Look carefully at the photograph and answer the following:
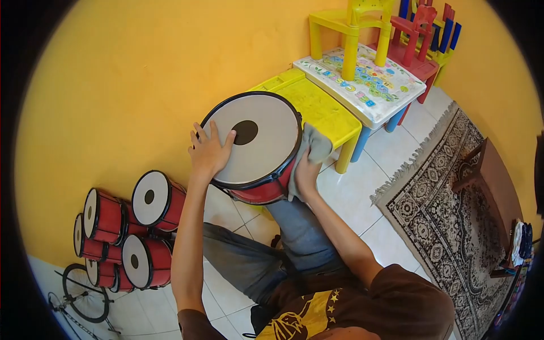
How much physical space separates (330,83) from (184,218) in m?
0.671

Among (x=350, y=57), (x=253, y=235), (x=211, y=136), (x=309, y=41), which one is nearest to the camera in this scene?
(x=211, y=136)

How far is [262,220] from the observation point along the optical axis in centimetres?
88.1

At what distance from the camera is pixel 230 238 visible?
0.618 metres

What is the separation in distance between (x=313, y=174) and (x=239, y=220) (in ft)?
2.054

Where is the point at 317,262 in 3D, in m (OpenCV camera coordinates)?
(0.095, 0.232, 0.412)

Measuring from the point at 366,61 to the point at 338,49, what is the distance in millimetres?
179

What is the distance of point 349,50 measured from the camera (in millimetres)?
500

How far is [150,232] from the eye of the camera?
702 mm

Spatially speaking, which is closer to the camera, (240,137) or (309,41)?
(240,137)

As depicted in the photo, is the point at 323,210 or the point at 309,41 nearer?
the point at 323,210

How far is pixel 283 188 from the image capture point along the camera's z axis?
1.474 feet

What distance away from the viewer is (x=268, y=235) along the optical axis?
2.774 ft

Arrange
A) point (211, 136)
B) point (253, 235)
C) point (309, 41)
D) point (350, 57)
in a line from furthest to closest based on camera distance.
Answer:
1. point (253, 235)
2. point (309, 41)
3. point (350, 57)
4. point (211, 136)

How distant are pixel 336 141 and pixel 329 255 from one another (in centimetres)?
35.1

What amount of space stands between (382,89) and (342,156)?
1.212 ft

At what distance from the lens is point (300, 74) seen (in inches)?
26.87

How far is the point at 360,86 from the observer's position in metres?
0.597

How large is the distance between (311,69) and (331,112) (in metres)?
0.267

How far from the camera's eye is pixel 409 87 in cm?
56.7

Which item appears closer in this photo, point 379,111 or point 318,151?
point 318,151

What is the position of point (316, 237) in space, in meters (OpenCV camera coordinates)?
(0.094, 0.172, 0.448)

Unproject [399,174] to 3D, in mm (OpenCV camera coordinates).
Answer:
(679, -3, 840)
